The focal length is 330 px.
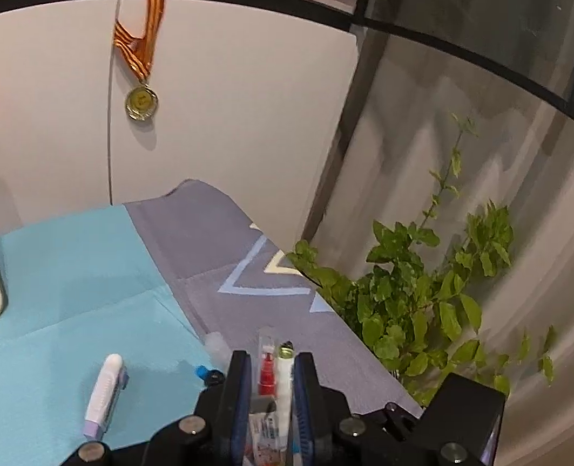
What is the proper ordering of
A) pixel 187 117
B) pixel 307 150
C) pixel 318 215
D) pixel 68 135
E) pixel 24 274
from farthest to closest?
1. pixel 318 215
2. pixel 307 150
3. pixel 187 117
4. pixel 68 135
5. pixel 24 274

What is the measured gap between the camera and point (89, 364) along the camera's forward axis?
241mm

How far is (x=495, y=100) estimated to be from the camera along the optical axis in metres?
0.54

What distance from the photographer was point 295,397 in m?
0.09

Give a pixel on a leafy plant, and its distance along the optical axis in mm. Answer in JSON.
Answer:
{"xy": [426, 305], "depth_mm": 613}

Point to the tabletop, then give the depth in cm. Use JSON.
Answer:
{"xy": [59, 305], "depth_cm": 28.0}

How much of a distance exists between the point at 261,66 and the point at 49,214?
0.51m

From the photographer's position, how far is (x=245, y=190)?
2.584ft

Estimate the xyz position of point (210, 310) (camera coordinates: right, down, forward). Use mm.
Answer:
(-79, 80, 331)

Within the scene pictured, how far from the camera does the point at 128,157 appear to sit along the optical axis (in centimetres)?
57.8

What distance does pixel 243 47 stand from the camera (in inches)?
22.36

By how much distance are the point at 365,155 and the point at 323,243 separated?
0.34m

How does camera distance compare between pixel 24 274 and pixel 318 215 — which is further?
pixel 318 215

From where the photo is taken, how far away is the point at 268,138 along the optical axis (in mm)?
734

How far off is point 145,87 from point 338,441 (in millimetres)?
591

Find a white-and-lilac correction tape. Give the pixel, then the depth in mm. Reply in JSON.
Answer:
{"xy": [105, 396], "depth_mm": 203}

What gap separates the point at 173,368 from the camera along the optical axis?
10.44 inches

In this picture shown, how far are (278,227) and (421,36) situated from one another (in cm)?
62.2

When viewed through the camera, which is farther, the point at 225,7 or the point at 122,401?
the point at 225,7

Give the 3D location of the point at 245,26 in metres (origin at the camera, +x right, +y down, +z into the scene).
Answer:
(-0.073, -0.400, 0.541)

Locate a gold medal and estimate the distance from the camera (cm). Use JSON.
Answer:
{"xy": [141, 102], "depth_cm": 51.4}
